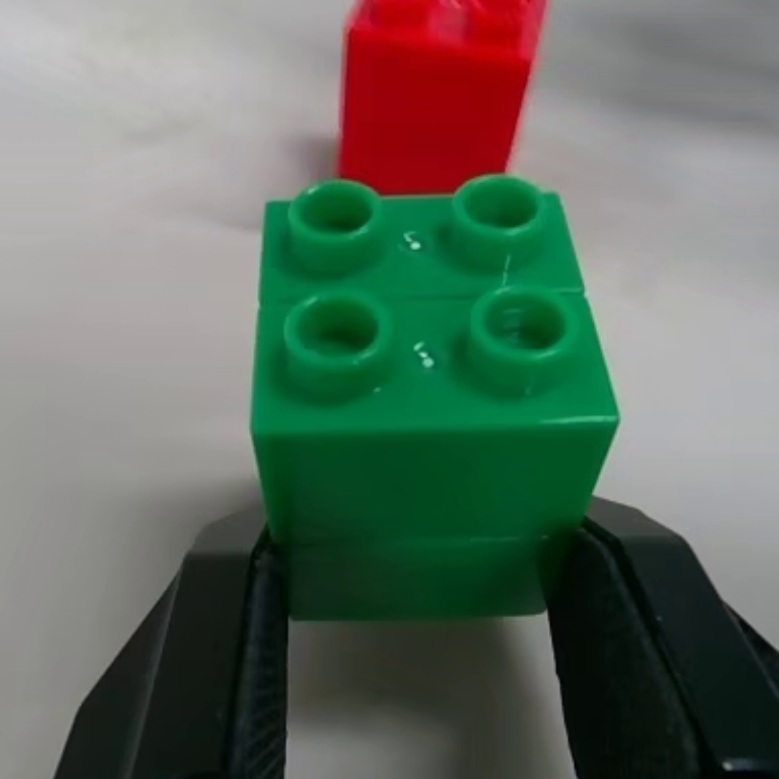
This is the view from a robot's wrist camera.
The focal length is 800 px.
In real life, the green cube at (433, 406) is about 2.0 inches long.
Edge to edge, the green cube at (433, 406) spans 1.3 inches.
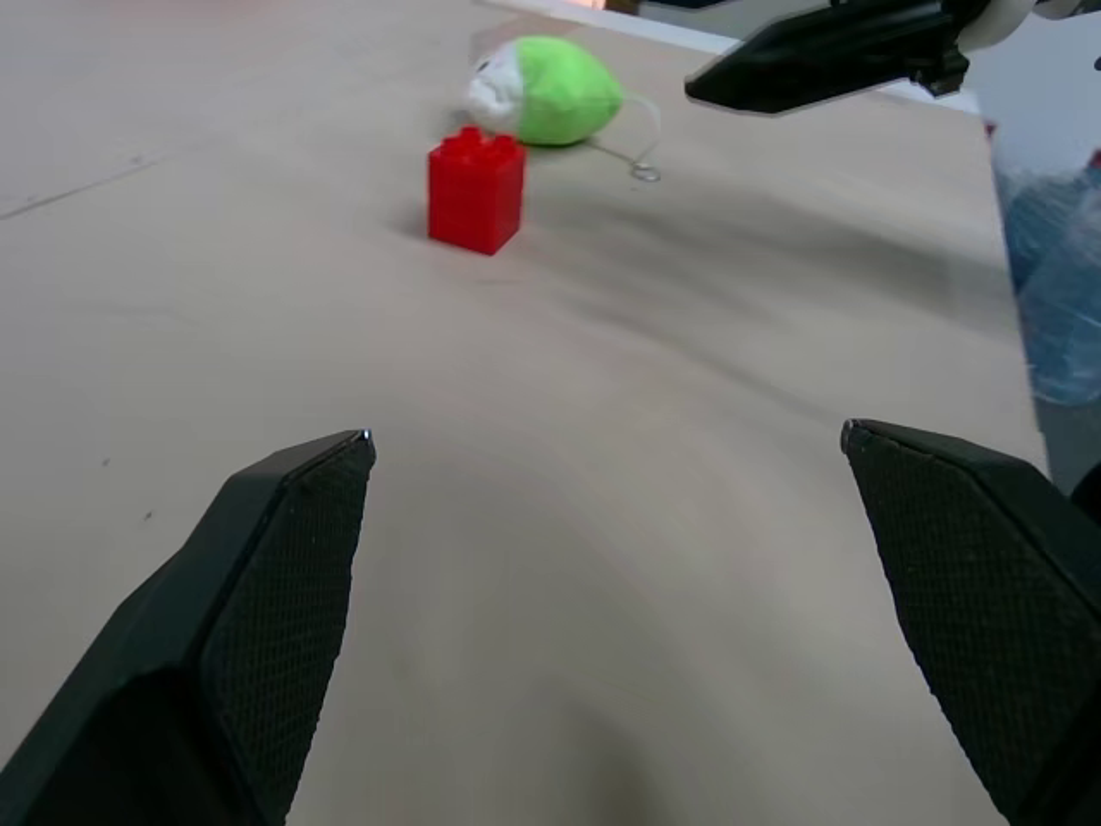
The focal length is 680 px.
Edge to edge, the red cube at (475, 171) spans 1.5 inches.
